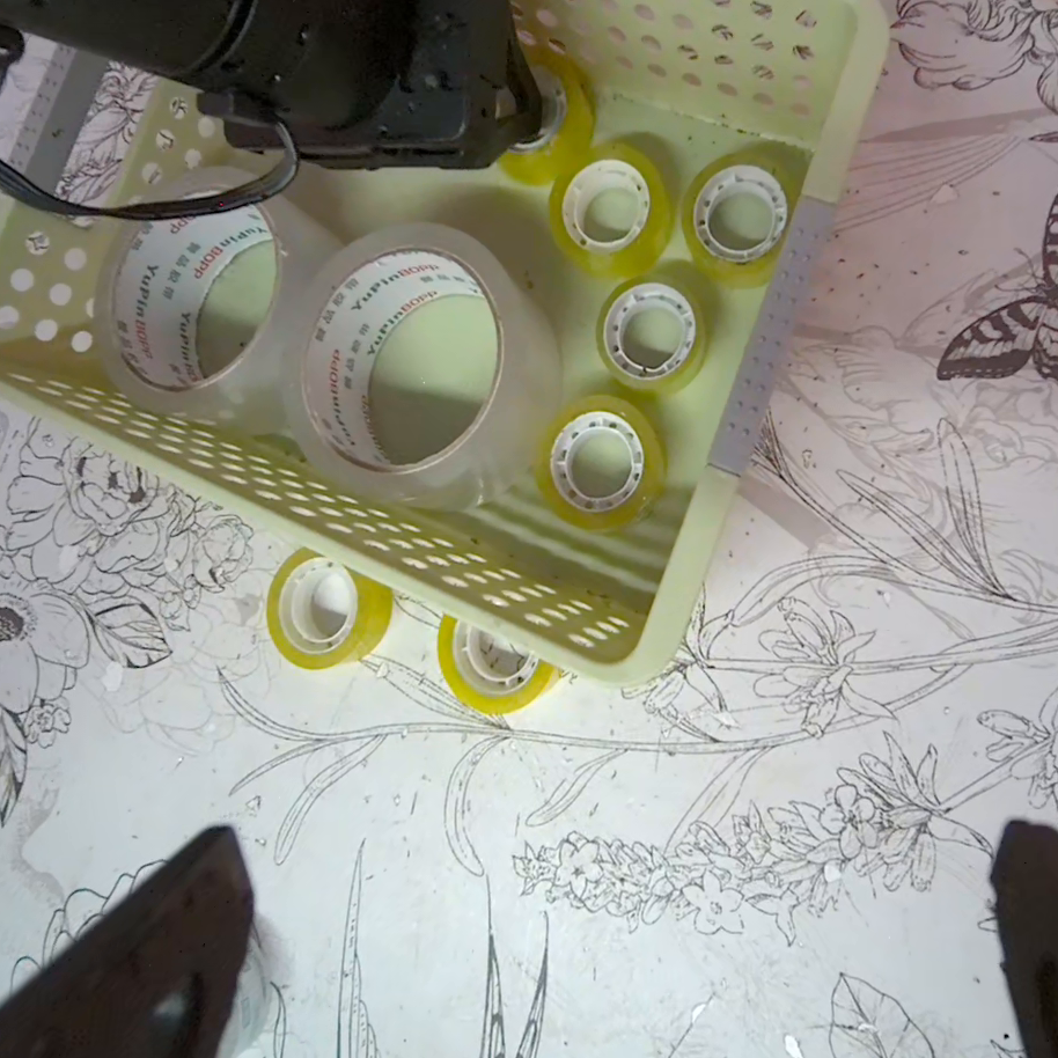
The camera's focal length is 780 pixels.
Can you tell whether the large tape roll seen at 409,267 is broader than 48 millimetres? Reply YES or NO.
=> YES
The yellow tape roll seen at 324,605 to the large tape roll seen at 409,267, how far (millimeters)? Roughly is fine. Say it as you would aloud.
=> One hundred thirty-eight millimetres
